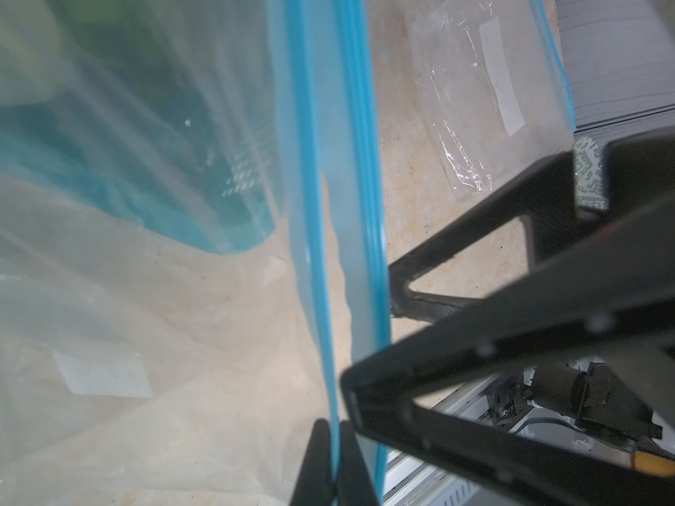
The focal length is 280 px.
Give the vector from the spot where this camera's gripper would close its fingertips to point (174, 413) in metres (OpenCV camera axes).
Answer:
(-0.125, 0.064, 0.120)

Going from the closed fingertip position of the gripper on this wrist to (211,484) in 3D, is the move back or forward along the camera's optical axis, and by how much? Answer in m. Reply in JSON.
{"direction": "forward", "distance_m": 0.130}

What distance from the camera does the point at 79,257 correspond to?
0.191m

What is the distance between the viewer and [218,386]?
0.231 m

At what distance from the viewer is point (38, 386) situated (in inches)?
6.90

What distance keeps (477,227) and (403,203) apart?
24.0 centimetres

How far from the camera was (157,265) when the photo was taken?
0.213m

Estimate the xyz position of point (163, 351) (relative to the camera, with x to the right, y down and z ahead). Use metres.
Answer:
(-0.137, 0.073, 0.213)

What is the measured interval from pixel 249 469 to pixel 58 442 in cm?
14.1

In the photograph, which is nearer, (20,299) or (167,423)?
(20,299)

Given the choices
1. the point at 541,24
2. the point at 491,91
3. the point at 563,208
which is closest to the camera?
the point at 563,208

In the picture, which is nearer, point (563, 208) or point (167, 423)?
point (563, 208)

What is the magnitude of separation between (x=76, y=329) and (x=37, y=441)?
7.2 cm

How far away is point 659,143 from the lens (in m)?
0.082

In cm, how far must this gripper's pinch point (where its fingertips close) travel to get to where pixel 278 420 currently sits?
19.1

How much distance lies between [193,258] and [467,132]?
367 mm

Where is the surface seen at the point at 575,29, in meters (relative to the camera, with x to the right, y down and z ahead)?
(0.397, -0.352, 0.517)

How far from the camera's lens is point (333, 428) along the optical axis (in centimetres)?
8.6

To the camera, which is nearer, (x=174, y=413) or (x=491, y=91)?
(x=174, y=413)

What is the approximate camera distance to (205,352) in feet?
0.748

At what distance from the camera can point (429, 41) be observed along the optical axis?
361mm

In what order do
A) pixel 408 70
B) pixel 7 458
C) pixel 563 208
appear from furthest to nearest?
1. pixel 408 70
2. pixel 7 458
3. pixel 563 208

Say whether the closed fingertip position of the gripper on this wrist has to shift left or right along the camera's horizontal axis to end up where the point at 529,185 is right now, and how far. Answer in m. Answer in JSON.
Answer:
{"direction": "right", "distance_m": 0.065}

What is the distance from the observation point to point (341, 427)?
0.278 feet

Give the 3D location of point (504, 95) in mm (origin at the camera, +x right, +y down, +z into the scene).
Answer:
(237, -209, 429)

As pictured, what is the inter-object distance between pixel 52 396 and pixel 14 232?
0.345 feet

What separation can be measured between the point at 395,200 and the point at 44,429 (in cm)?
34.8
